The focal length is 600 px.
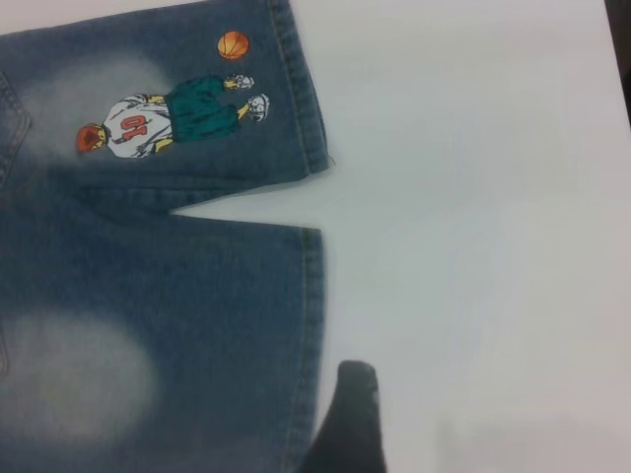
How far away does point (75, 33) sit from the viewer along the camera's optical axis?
0.566 metres

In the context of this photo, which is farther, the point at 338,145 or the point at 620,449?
the point at 338,145

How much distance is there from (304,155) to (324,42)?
11.0 centimetres

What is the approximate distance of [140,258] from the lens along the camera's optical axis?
0.481 meters

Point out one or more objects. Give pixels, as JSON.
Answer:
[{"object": "darker strip", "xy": [621, 59]}]

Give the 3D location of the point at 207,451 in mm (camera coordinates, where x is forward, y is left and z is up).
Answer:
(432, 73, -151)

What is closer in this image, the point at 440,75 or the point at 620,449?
the point at 620,449

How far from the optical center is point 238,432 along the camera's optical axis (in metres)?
0.433

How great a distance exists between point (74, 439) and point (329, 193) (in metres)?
0.269

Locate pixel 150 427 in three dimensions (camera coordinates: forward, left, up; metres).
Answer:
(0.443, 0.117, -0.136)

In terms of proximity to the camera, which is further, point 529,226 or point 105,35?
point 105,35

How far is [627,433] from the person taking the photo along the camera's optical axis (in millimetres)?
402

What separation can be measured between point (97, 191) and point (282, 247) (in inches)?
6.54

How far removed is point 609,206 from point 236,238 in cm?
28.5

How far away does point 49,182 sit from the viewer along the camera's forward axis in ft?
1.678

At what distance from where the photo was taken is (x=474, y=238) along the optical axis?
17.94 inches

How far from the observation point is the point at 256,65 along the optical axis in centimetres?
53.0

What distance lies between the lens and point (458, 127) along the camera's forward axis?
487 mm
